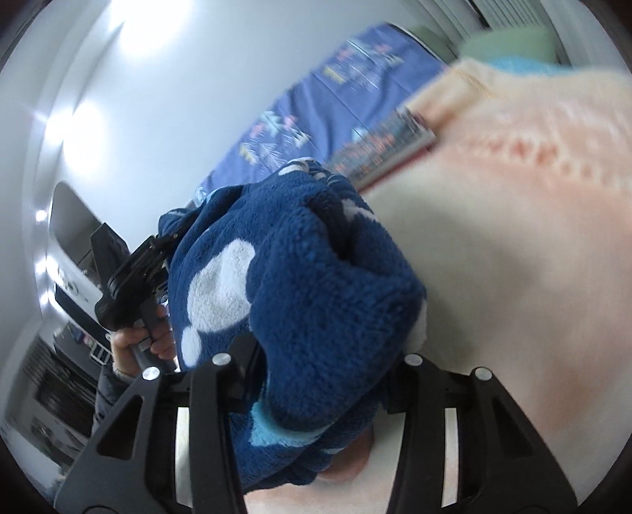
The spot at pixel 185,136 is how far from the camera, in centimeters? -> 122.1 cm
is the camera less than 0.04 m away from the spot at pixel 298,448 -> Nope
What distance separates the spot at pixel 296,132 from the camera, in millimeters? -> 1058 mm
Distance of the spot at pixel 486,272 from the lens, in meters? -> 0.152 m
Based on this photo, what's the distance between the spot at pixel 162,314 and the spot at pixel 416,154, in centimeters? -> 43.4 cm
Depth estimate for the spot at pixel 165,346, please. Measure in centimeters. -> 22.8 cm
